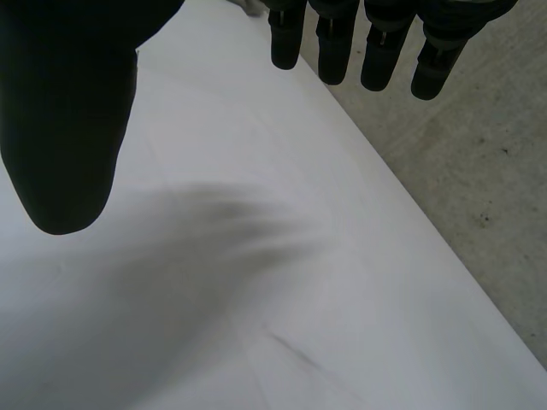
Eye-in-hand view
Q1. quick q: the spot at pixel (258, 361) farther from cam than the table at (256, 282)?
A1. No.

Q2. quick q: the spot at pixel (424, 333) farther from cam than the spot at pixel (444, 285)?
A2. No.

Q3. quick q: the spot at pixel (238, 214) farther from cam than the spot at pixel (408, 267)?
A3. No.

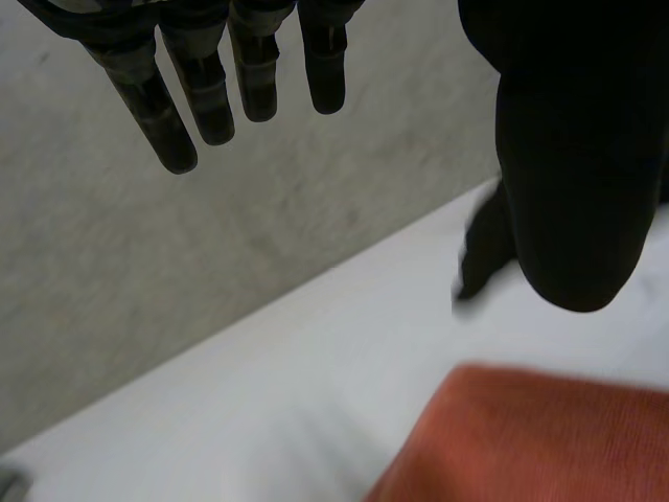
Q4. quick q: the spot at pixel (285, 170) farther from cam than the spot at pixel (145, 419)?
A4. Yes.

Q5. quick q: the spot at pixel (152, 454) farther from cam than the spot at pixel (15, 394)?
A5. No.

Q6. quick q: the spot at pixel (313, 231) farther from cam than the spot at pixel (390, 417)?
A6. Yes.

